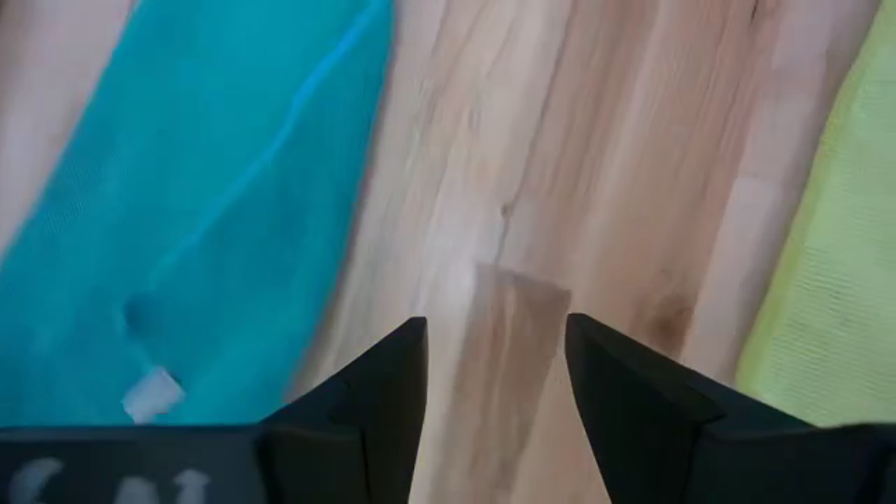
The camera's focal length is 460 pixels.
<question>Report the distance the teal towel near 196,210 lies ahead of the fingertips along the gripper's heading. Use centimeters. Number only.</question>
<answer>11.0</answer>
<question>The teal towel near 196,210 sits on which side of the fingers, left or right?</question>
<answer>left</answer>
